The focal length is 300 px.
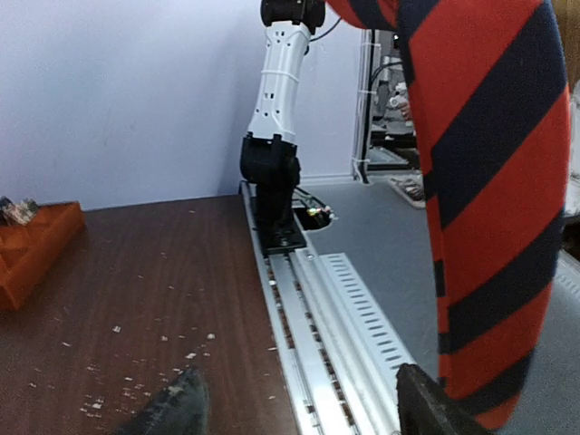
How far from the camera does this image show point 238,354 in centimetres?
28.6

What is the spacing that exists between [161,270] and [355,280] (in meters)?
0.270

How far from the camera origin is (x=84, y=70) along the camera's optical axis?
19.34 inches

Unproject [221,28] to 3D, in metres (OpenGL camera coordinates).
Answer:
(-0.160, 0.412, -0.530)

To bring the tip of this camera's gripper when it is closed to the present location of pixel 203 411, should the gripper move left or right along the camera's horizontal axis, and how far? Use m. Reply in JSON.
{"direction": "left", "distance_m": 0.032}

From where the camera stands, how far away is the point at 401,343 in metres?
0.297

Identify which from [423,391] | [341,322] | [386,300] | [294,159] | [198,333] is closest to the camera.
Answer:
[423,391]

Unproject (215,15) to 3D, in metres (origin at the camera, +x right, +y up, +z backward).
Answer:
(-0.173, 0.437, -0.514)

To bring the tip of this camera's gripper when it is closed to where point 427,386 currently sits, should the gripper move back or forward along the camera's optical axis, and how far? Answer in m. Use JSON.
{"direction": "back", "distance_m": 0.019}

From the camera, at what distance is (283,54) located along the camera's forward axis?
0.414 metres

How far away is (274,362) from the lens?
278 mm

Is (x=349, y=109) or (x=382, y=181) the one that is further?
(x=382, y=181)

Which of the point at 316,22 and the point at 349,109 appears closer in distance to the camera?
the point at 316,22

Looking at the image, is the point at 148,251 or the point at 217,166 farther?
the point at 217,166

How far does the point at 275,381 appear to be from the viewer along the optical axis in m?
0.260

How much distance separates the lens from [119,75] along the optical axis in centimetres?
52.1

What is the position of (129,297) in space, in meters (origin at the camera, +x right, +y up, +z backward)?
(-0.219, -0.092, -0.346)

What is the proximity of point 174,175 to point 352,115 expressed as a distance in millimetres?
440

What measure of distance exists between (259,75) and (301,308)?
19.58 inches

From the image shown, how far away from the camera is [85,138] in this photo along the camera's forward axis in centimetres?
55.9

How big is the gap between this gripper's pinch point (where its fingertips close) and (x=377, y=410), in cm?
18.5

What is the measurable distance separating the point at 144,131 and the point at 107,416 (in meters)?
0.572

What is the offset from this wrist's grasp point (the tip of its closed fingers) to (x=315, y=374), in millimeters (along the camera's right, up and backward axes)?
(15, -89, -173)

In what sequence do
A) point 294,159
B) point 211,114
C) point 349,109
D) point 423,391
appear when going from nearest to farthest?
point 423,391 < point 294,159 < point 211,114 < point 349,109

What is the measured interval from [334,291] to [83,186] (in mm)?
634

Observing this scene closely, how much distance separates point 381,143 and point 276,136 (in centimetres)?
77.4

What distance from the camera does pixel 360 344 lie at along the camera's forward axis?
0.975ft
